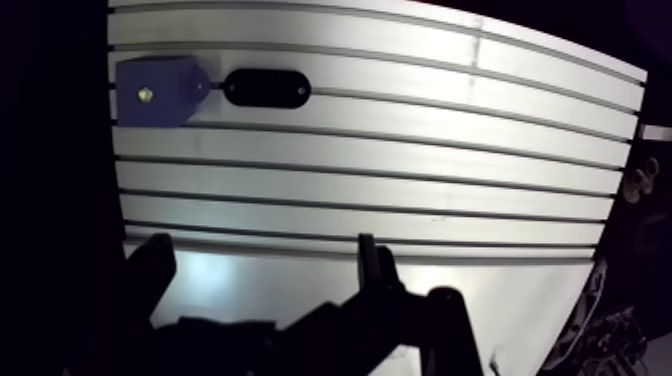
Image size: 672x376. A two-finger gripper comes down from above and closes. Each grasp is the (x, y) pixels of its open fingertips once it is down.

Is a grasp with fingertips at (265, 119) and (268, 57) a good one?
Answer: Yes

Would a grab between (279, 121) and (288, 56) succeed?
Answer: Yes

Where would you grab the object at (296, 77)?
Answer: [[266, 116], [268, 61]]

